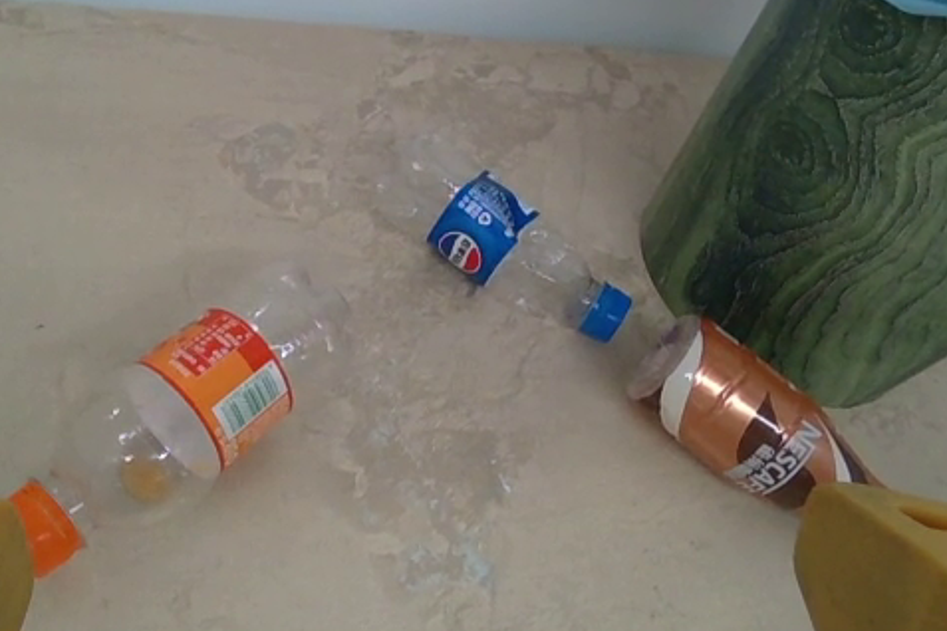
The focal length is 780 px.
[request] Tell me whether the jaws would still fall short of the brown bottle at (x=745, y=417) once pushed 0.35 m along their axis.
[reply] No
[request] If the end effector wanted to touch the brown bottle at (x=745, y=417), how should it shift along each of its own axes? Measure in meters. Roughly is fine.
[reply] Right 0.16 m, down 0.16 m and forward 0.22 m
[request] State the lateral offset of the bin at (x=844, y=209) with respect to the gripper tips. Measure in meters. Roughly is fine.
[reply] Right 0.21 m
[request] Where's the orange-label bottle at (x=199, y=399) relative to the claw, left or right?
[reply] Left
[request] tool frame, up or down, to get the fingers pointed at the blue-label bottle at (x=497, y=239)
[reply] Down
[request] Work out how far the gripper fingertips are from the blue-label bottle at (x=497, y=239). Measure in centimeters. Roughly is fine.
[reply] 32 cm
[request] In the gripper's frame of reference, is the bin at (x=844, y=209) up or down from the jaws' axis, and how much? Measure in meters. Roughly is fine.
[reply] Down 0.07 m
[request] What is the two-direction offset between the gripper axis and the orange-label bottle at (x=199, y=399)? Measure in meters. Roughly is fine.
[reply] Left 0.08 m and down 0.11 m
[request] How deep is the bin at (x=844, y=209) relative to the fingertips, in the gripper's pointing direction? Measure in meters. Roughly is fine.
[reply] 0.26 m
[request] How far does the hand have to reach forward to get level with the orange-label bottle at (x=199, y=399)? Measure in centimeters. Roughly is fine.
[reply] 17 cm
